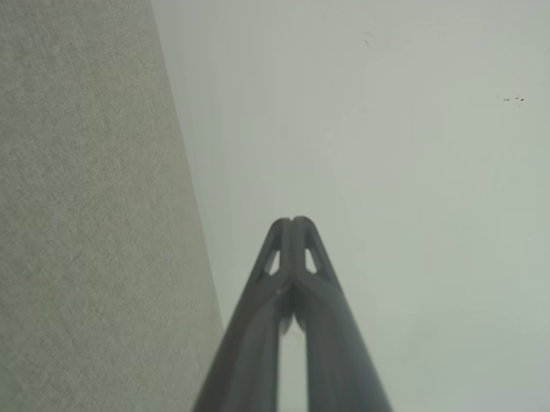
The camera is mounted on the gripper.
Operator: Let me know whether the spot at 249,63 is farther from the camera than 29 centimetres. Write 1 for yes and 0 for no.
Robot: 1
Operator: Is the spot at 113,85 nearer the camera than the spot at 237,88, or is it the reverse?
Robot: the spot at 113,85
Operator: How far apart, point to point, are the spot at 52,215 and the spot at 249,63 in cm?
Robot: 43 centimetres
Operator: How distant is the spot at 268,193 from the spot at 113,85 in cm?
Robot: 45 centimetres
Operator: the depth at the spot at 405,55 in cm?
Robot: 53 centimetres
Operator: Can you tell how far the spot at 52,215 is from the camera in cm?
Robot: 19 centimetres
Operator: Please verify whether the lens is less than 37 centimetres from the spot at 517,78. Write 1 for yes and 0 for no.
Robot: 0
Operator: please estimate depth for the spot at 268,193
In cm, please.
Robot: 68 centimetres
